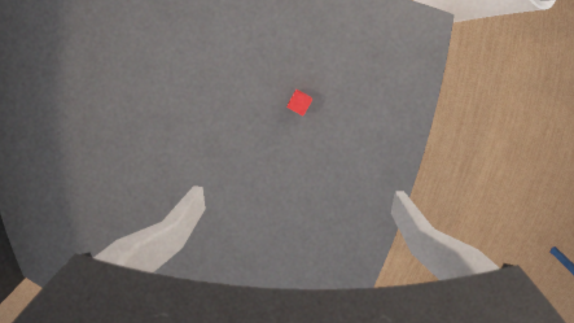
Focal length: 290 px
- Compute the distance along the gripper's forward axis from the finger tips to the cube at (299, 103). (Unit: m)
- ~0.218 meters.
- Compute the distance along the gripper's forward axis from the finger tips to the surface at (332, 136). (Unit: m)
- ~0.239 meters.
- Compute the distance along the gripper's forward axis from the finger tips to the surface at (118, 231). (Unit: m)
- ~0.236 meters.
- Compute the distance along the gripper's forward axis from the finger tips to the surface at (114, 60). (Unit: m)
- ~0.238 meters.
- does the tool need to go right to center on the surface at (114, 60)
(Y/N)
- N.
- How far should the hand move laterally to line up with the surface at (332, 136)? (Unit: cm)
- 4.0 centimeters to the right.
